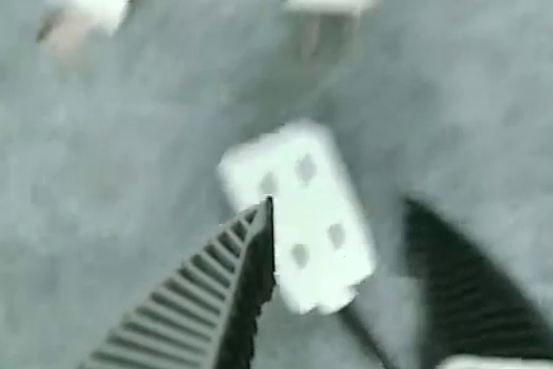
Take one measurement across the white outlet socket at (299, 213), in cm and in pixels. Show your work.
Actual size: about 5.5 cm
Edges: (264, 133), (341, 307)
Size in pixels = sqrt((341 - 264)^2 + (307 - 133)^2) = 190 px
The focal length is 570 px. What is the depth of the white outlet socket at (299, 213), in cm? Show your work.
Distance from the camera = focal length * actual size / size in pixels = 570 * 5.5 / 190 = 16.5 cm
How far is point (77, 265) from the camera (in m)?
0.156
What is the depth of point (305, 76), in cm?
17.5
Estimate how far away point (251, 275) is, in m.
0.105
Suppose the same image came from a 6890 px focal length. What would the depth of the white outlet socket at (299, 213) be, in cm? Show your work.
Distance from the camera = focal length * actual size / size in pixels = 6890 * 5.5 / 190 = 199.4 cm
